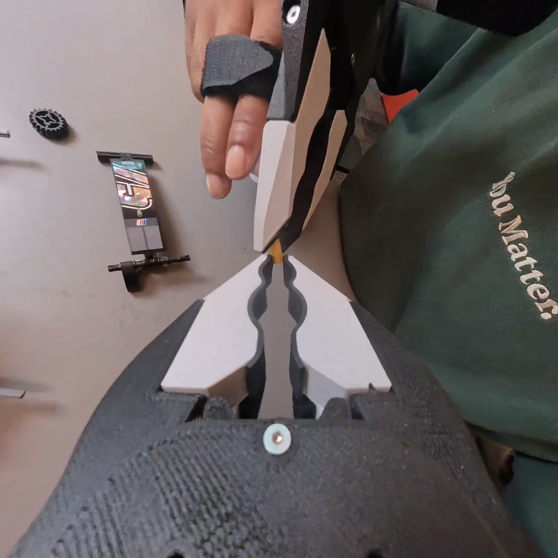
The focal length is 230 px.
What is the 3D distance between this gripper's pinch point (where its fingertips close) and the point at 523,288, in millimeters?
206

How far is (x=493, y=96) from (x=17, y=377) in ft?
1.38

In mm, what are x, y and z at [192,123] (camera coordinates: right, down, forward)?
(-88, -158, 239)

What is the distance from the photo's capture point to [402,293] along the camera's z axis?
0.868 ft

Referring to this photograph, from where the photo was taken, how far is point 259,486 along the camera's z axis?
0.04 m

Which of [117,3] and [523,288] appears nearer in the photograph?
[523,288]

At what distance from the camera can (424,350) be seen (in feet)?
0.84

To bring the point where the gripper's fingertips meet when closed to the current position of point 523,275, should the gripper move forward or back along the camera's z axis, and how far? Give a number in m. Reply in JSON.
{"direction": "forward", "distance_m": 0.039}

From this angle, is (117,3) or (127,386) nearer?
(127,386)

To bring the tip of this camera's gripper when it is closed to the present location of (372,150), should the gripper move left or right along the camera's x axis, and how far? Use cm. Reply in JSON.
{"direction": "right", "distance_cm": 12.5}

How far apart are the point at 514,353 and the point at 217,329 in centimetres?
26.0

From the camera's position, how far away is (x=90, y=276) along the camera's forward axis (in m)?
0.17

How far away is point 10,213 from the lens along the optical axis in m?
0.16

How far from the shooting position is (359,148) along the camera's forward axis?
1.570 feet

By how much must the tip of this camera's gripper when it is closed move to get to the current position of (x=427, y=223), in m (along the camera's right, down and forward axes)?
(0.152, -0.043, 0.088)

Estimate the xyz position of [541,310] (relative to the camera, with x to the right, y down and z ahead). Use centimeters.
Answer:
(20.8, 2.5, 18.6)

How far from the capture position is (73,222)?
0.17m

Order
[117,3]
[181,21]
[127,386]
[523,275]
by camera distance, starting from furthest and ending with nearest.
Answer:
[181,21], [117,3], [523,275], [127,386]

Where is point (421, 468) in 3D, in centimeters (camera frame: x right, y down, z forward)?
(2.8, 3.7, 4.6)

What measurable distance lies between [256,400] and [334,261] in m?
0.19

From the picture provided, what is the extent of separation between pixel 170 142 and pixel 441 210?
272 mm

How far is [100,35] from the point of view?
20.9cm

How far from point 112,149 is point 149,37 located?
0.449ft

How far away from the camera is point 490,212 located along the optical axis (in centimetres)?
20.5

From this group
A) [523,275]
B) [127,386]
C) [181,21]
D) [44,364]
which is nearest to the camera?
[127,386]

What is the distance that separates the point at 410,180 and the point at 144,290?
11.16 inches

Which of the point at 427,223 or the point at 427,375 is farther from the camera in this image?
the point at 427,223
